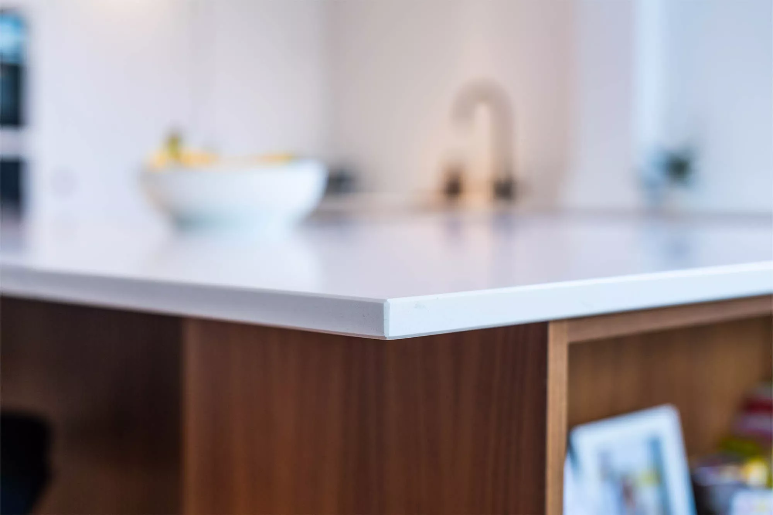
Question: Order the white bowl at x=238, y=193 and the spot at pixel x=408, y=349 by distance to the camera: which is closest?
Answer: the spot at pixel x=408, y=349

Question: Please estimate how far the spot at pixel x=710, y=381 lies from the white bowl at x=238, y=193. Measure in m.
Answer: Best guess: 0.87 metres.

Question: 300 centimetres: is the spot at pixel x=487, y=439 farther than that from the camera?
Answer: No

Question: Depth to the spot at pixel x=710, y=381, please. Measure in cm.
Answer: 212 centimetres.

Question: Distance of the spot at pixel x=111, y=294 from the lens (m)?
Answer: I'd estimate 1.56 metres.

